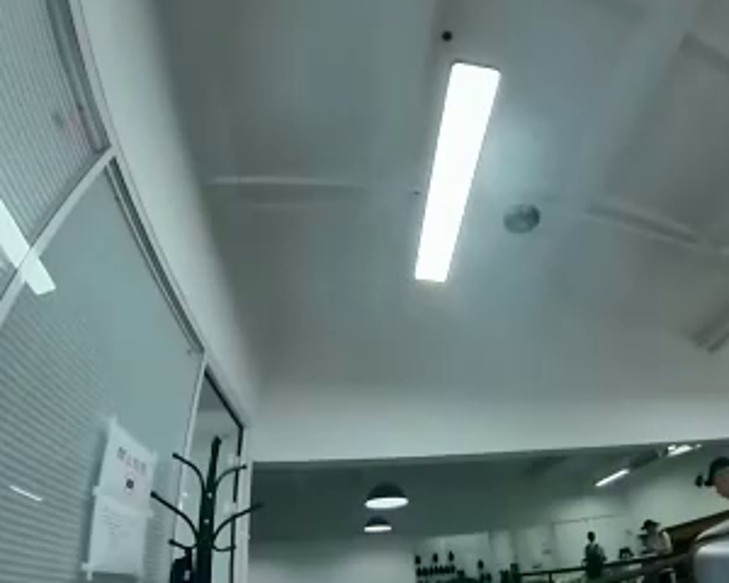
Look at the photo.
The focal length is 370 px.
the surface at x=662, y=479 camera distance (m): 4.99
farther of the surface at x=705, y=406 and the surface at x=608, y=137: surface at x=705, y=406
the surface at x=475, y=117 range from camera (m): 1.53
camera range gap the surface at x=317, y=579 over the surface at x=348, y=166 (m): 2.26
